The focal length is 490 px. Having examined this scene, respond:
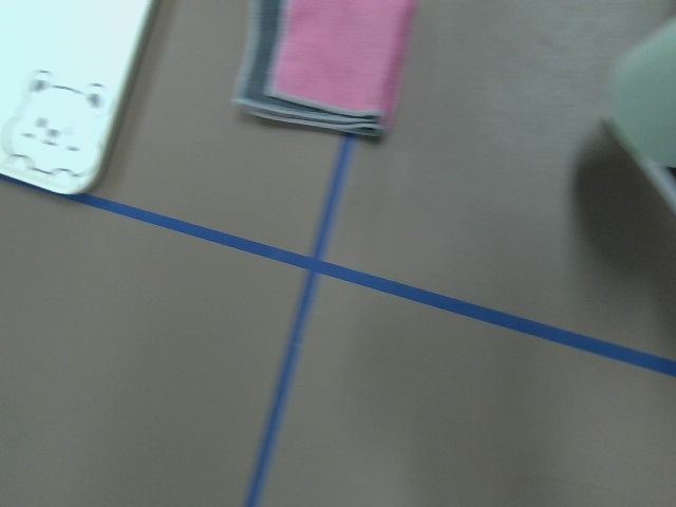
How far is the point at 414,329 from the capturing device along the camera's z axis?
37.4 centimetres

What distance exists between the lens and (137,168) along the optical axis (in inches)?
17.61

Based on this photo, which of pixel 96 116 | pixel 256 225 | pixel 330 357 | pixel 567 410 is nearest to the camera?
pixel 567 410

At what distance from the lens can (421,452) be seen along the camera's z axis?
1.186 feet

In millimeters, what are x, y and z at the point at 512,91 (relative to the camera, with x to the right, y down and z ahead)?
(134, -124, 375)

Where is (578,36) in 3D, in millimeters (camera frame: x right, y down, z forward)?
(182, -164, 369)

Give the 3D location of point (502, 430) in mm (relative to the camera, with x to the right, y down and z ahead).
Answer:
(118, 129, 350)

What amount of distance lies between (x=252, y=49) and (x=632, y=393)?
1.331ft

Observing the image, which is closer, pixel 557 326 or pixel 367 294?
pixel 557 326

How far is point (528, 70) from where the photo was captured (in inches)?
14.73

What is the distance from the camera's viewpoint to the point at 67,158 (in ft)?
1.522

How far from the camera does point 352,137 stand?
0.404m

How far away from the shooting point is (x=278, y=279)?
0.406m

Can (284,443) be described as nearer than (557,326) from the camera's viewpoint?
No

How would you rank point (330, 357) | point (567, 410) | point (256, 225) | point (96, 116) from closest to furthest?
point (567, 410), point (330, 357), point (256, 225), point (96, 116)

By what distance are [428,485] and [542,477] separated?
80mm

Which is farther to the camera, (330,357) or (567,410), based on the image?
(330,357)

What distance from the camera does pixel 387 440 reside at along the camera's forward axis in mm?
369

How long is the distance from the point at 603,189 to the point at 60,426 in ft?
1.615

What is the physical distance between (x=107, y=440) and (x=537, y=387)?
0.358 metres

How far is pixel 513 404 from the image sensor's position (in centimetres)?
35.1

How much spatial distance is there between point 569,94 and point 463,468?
288mm

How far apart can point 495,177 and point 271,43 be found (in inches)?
8.88
